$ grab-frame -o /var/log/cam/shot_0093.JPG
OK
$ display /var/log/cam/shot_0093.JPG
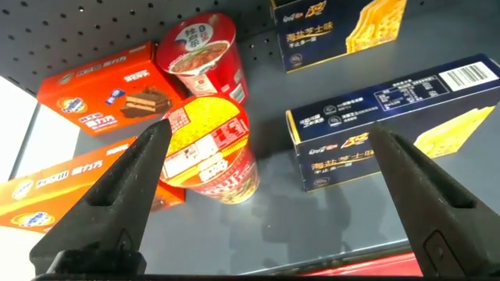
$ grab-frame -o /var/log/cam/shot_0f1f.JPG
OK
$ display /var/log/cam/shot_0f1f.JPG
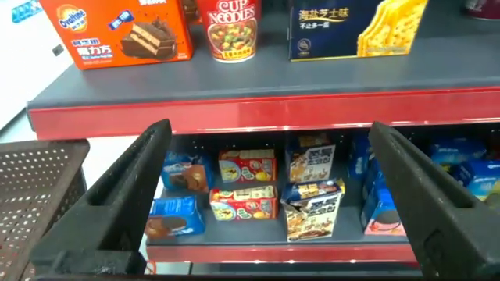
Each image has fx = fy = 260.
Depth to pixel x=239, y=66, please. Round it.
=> about 14 in
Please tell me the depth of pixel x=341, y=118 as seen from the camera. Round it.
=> about 12 in
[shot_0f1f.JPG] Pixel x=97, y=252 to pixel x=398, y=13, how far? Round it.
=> about 15 in
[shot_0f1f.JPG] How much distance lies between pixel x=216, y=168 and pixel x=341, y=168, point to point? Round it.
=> about 14 in
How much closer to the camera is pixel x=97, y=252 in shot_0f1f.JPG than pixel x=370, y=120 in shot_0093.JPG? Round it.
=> 5 in
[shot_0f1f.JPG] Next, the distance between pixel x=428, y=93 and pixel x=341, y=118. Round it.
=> about 4 in
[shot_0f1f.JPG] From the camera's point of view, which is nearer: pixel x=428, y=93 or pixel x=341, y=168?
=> pixel x=428, y=93
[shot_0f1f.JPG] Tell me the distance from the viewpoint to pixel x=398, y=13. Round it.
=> about 12 in
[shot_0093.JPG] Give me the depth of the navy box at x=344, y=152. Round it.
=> about 9 in
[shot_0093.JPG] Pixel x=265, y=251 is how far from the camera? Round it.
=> about 11 in
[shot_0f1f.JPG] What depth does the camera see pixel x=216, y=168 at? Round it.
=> about 29 in
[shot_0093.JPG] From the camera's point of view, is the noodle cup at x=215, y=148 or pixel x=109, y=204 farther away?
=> the noodle cup at x=215, y=148
